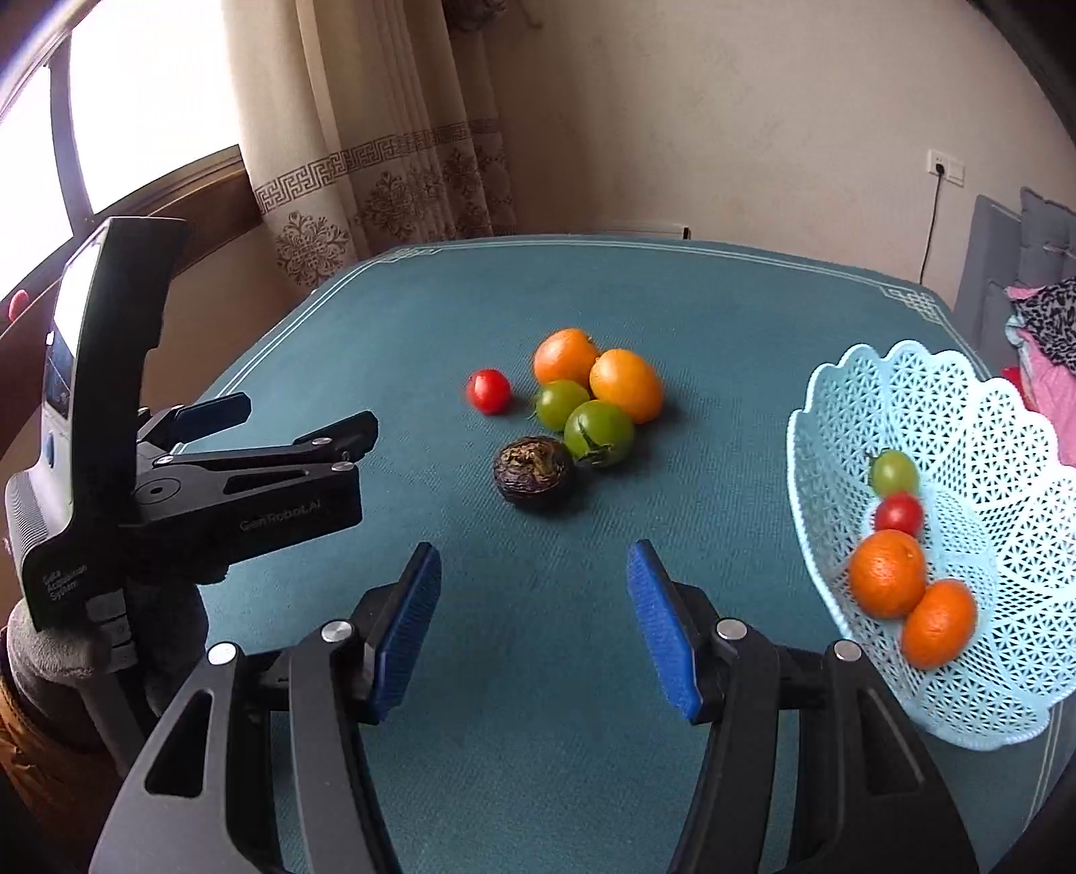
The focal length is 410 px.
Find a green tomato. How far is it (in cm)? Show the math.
Position in the image: (599, 432)
Edge pixels: (565, 423), (632, 443)
Span in the image = sqrt((632 - 565)^2 + (443 - 423)^2) = 70 px
Physical span ≈ 3.4 cm
Distance = focal length * physical span / span in the image = 410 * 3.4 / 70 = 19.9 cm
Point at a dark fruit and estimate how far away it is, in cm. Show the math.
Position in the image: (532, 468)
Edge pixels: (493, 472), (575, 472)
Span in the image = 575 - 493 = 82 px
Physical span ≈ 3.9 cm
Distance = focal length * physical span / span in the image = 410 * 3.9 / 82 = 19.5 cm
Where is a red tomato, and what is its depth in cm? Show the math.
Position in the image: (487, 386)
Edge pixels: (470, 376), (507, 405)
Span in the image = sqrt((507 - 470)^2 + (405 - 376)^2) = 47 px
Physical span ≈ 2.9 cm
Distance = focal length * physical span / span in the image = 410 * 2.9 / 47 = 25.3 cm
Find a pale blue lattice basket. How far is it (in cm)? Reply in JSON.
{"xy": [872, 392], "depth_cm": 17.0}
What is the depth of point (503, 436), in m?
0.240
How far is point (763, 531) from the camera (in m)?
0.171
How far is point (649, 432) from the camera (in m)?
0.225
